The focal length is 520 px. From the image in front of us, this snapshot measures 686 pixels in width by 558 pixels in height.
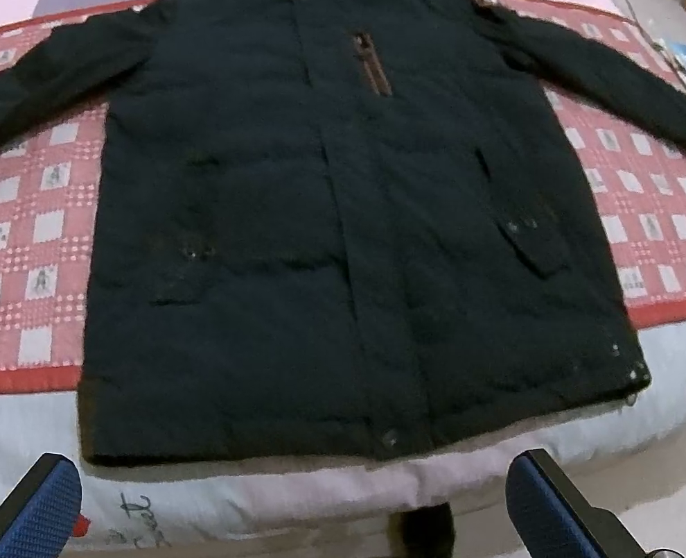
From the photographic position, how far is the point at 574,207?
0.572 meters

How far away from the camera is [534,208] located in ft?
1.859

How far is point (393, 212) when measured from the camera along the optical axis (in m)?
0.534

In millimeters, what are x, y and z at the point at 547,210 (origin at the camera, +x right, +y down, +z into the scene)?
(239, -80, 567)

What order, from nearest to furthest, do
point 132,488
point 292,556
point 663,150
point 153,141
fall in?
point 132,488 < point 153,141 < point 663,150 < point 292,556

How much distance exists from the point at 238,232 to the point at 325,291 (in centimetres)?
11.0

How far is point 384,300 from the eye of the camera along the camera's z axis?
490 mm

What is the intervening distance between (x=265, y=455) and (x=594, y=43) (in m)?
0.809

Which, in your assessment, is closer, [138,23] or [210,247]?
[210,247]

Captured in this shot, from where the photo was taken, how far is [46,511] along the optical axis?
75mm

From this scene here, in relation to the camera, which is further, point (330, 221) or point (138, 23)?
point (138, 23)

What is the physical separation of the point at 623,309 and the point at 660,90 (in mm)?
468

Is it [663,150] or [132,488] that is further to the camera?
[663,150]

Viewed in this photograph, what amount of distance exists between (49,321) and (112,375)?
109 mm

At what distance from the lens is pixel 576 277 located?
529 millimetres

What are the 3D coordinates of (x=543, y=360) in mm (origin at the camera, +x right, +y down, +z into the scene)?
(198, 78, 478)

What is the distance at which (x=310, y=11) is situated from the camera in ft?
2.283

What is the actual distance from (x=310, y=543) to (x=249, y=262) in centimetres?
57.7

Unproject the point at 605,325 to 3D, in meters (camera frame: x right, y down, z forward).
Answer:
(0.282, 0.047, 0.500)

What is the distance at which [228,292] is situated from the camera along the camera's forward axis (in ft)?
1.595

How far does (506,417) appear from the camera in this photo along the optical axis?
0.461 m

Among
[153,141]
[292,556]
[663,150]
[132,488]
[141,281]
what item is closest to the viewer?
[132,488]

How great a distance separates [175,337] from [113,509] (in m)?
0.175
